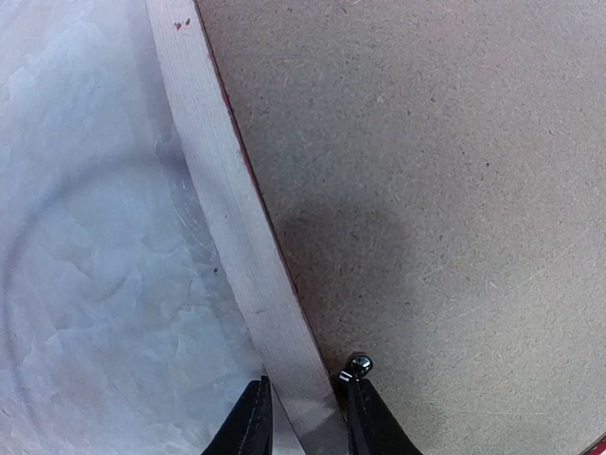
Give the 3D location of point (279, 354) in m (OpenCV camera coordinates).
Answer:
(-0.006, 0.034, 0.086)

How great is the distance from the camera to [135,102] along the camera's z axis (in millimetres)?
104

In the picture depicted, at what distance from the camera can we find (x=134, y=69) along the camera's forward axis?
4.06 inches

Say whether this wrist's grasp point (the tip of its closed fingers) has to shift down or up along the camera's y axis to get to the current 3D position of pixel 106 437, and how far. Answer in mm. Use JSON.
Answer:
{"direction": "down", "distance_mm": 40}

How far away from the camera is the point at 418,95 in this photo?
9.4 cm

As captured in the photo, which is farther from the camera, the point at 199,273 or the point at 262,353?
the point at 199,273

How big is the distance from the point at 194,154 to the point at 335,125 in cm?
4.2

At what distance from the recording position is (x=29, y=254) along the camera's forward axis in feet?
0.343

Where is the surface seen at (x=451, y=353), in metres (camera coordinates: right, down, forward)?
(0.048, 0.041, 0.097)

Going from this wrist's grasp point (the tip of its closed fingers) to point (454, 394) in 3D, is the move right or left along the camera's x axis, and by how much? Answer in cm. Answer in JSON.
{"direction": "right", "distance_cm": 5.1}

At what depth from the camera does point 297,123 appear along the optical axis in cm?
9.8

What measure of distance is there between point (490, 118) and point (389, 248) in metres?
0.055

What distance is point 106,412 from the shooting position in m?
0.107

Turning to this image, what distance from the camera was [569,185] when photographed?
0.301 ft

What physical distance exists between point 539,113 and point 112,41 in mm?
161

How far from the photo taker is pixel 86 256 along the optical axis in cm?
10.5

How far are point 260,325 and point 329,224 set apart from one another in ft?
0.116

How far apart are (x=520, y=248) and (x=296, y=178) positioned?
7.6cm

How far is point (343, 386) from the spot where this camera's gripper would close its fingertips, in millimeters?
11

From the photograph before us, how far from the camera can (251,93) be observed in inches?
3.87

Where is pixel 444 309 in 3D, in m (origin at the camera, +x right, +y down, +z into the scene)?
(0.044, 0.026, 0.097)

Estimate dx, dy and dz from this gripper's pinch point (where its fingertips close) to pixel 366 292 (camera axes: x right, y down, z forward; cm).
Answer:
(1.8, -3.1, 0.4)

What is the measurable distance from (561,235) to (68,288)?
182mm
